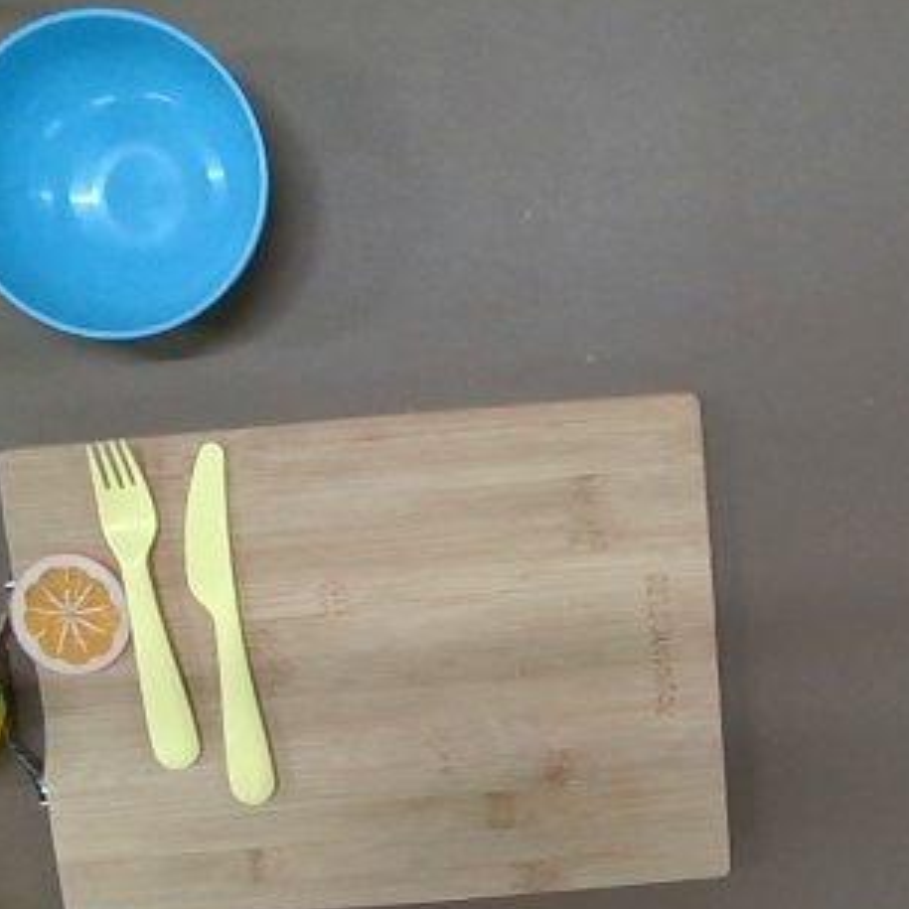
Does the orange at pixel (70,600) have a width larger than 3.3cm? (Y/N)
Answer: Y
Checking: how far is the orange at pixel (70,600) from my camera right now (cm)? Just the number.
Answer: 54
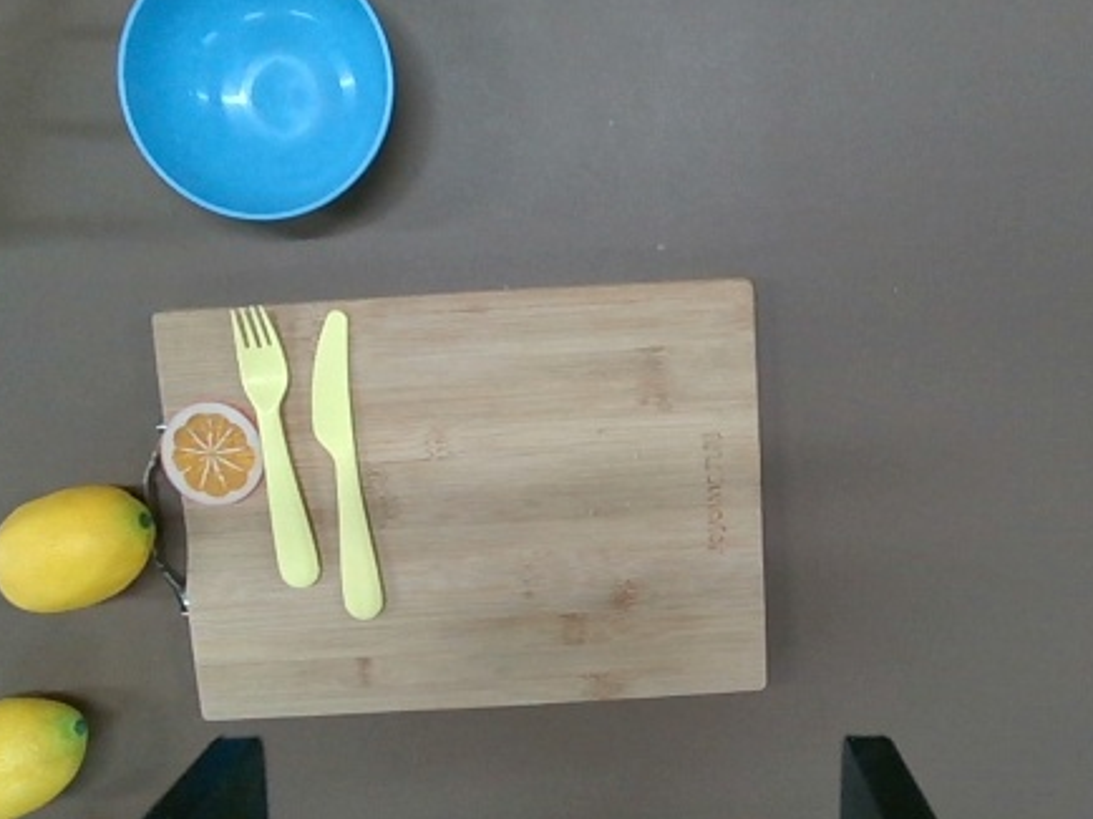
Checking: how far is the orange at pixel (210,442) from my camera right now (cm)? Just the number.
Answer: 54
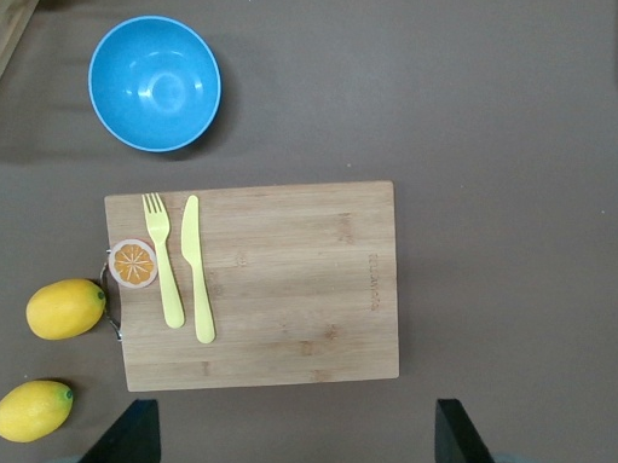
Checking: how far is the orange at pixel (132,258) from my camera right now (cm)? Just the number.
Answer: 54
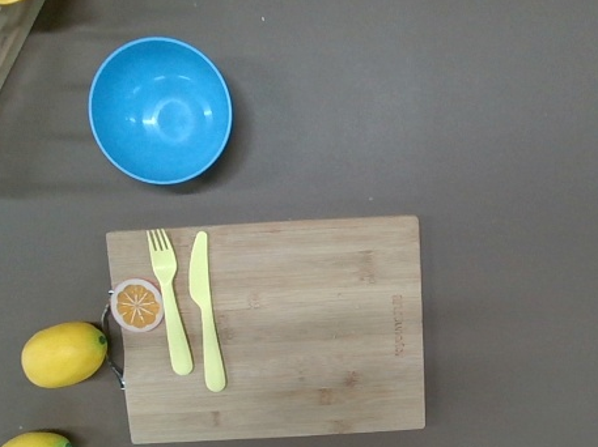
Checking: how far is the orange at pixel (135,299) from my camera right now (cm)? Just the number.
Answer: 54
